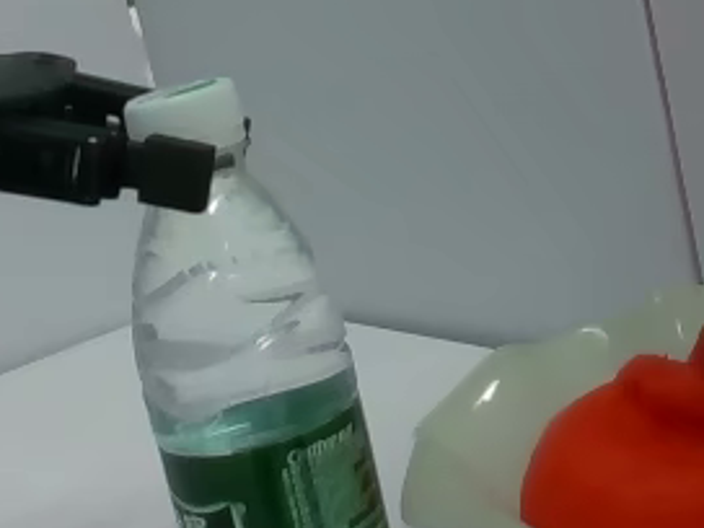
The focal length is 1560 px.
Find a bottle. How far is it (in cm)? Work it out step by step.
Location: (239, 335)
Edge pixels: (155, 428), (353, 379)
Size in the image = sqrt((353 - 155)^2 + (428 - 379)^2) = 204 px
Physical size: about 5.7 cm
Distance = focal length * physical size / size in the image = 1560 * 5.7 / 204 = 43.6 cm
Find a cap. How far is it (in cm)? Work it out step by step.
Location: (200, 112)
Edge pixels: (125, 112), (242, 112)
Size in the image = 242 - 125 = 117 px
Physical size: about 3.2 cm
Distance = focal length * physical size / size in the image = 1560 * 3.2 / 117 = 42.7 cm
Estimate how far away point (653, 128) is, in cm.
62.4
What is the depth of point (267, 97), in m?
0.85
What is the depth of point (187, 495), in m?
0.43
